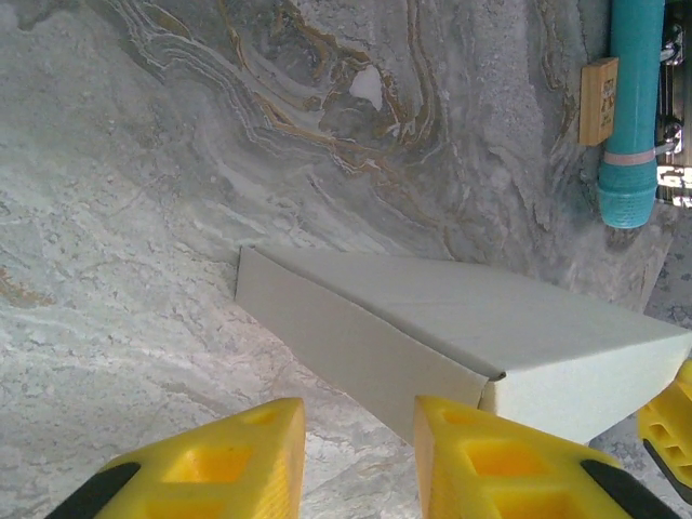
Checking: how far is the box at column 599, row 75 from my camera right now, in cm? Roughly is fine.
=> approximately 31 centimeters
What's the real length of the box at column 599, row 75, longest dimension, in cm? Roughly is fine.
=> approximately 6 centimeters
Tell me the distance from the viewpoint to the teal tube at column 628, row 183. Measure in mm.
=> approximately 357 millimeters
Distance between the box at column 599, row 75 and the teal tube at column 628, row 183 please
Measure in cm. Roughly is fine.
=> approximately 10 centimeters
